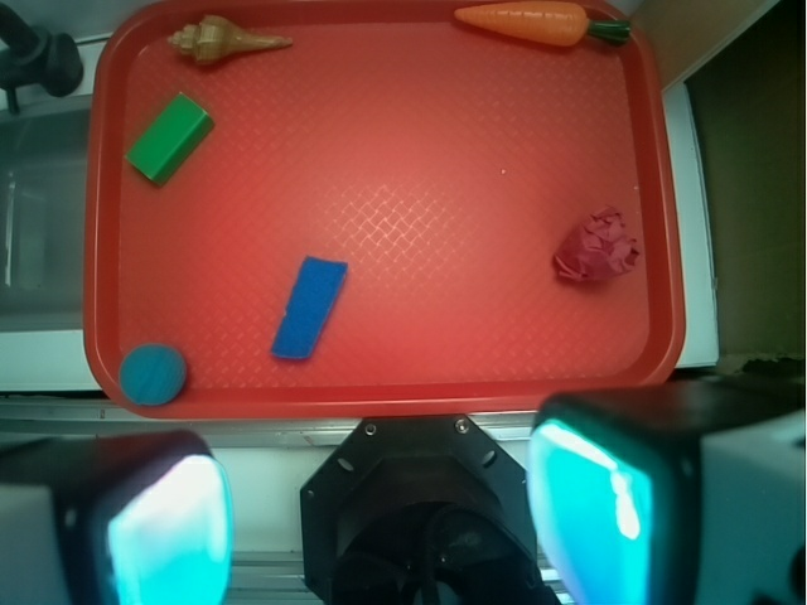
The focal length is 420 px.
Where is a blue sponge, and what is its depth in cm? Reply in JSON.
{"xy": [312, 309], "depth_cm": 26.6}
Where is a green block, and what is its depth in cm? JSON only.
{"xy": [168, 139], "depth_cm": 27.4}
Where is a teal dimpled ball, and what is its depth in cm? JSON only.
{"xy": [155, 373], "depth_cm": 25.7}
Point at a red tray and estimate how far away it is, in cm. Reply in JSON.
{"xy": [378, 380], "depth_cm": 27.9}
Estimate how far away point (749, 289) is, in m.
0.27
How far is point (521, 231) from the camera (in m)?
0.29
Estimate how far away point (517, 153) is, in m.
0.29
